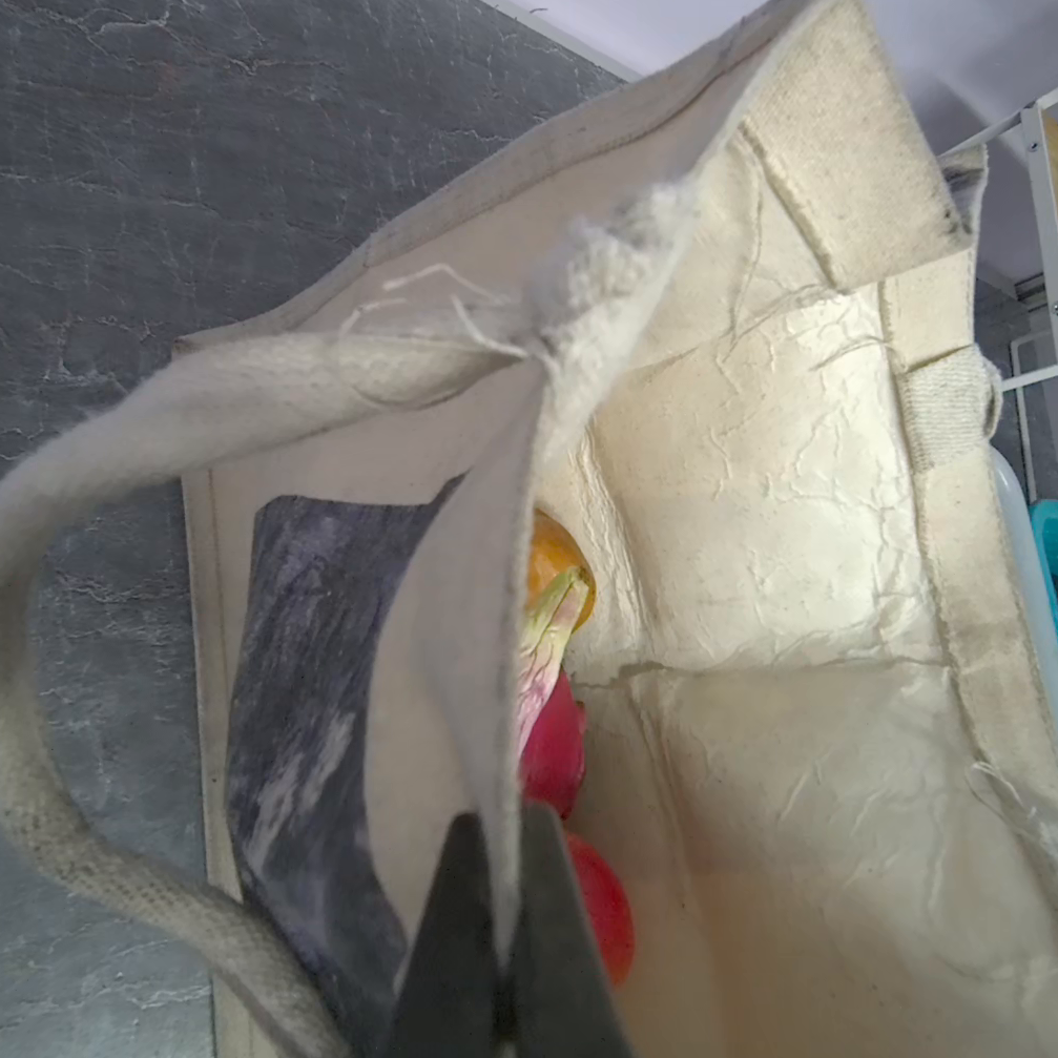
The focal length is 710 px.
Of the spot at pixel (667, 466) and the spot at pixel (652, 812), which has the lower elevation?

the spot at pixel (652, 812)

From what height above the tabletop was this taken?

344 mm

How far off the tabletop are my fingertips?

252 mm

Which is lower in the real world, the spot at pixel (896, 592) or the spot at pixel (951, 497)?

the spot at pixel (896, 592)

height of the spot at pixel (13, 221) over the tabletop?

0 mm

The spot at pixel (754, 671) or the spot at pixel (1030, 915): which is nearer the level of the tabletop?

the spot at pixel (754, 671)

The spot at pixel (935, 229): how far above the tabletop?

260 mm

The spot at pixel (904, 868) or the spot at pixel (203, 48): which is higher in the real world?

the spot at pixel (904, 868)

